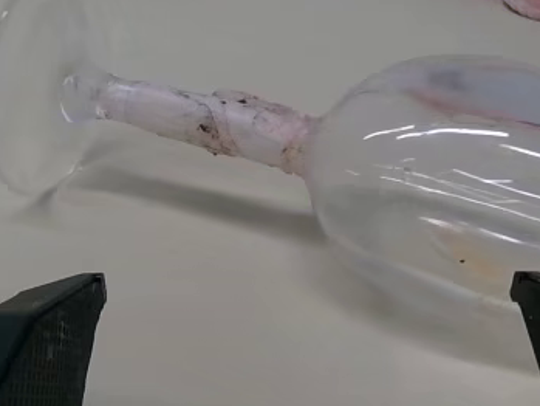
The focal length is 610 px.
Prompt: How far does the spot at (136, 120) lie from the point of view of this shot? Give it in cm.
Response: 20.7 cm.

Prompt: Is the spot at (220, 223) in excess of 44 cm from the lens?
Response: No.

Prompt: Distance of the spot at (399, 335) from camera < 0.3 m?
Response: Yes.

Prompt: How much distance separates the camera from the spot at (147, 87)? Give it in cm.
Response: 20.5 cm.

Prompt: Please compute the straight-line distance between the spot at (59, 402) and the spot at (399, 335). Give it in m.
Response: 0.124 m.

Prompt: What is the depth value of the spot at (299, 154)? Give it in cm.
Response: 19.4 cm.

